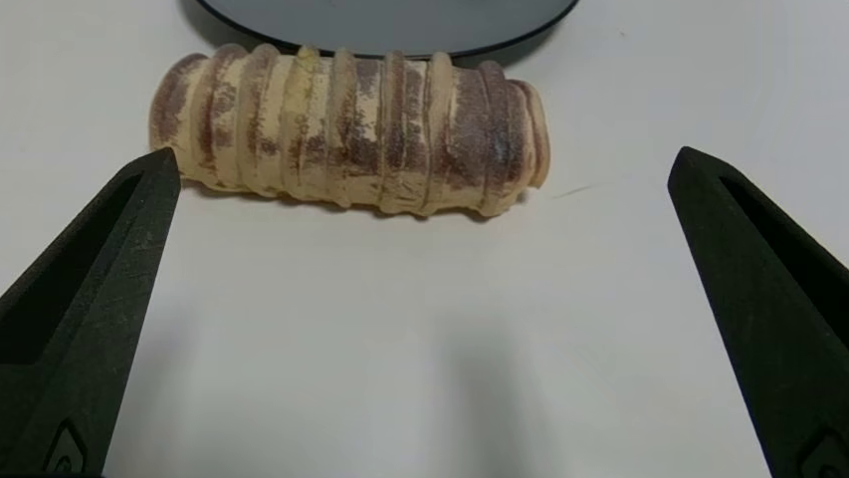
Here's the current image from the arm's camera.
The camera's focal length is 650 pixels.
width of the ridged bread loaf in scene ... 5.8 cm
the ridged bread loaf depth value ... 23.4 cm
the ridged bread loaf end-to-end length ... 15.1 cm
